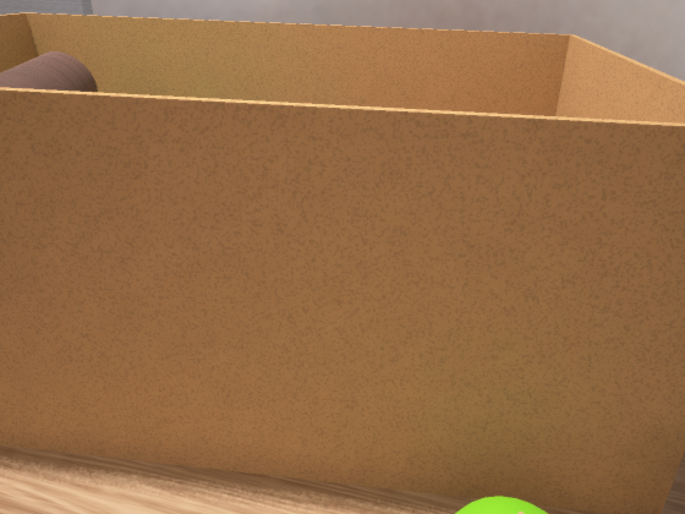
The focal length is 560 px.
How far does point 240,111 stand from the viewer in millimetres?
243

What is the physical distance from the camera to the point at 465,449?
310 millimetres

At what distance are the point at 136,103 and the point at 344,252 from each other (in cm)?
11.3

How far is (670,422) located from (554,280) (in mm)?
104

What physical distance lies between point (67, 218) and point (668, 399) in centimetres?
31.0

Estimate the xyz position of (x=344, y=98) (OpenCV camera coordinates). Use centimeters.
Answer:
(0.2, -17.7, 62.5)

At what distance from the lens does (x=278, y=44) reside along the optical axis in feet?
1.998

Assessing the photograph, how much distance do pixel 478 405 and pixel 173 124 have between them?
8.08 inches

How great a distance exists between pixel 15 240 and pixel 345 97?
1.346ft

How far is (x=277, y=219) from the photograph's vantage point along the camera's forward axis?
264 mm

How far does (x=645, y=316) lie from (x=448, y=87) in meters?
0.405

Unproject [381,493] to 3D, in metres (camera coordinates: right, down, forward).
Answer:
(0.023, 0.137, 0.329)

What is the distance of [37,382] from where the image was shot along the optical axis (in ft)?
1.092

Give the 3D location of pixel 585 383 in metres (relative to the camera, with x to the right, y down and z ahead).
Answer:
(0.122, 0.063, 0.280)

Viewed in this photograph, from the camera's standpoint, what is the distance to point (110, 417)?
0.338 metres

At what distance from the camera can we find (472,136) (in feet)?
0.765

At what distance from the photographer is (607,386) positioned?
27.9 centimetres

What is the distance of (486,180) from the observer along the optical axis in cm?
24.1
